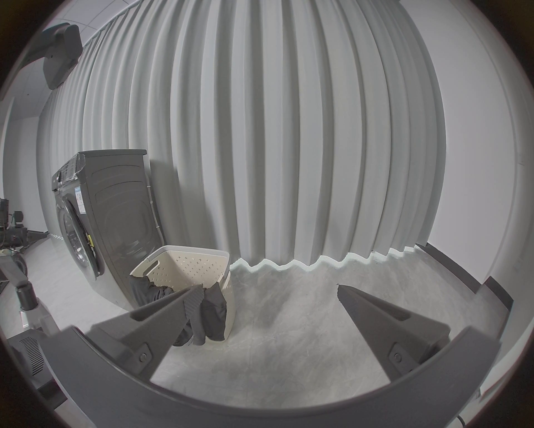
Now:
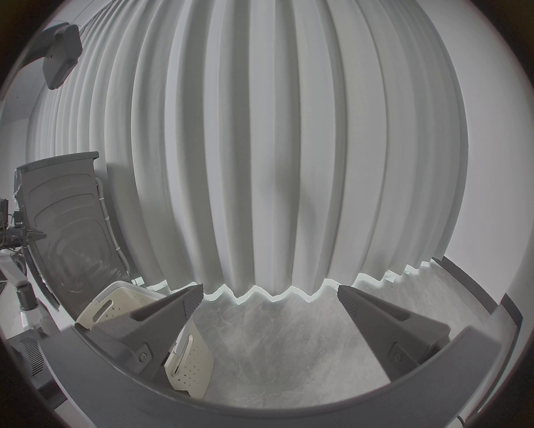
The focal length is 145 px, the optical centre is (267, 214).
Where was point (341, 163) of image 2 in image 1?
[328, 164]
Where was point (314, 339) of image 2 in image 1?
[311, 295]
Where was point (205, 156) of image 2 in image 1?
[233, 158]
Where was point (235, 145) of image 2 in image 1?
[256, 152]
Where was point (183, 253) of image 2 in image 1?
[210, 231]
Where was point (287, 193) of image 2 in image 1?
[291, 185]
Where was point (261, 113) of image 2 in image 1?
[273, 130]
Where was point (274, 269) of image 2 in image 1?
[281, 242]
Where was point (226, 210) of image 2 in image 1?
[249, 196]
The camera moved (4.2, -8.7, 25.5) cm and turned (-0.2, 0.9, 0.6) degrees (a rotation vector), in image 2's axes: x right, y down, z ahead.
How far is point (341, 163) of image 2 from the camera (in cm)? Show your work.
In image 1: (328, 164)
Lens distortion: too large to triangulate
Estimated depth ≈ 53.2 cm
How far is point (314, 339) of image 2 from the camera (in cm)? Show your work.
In image 1: (311, 295)
Lens distortion: too large to triangulate
Estimated depth ≈ 48.9 cm
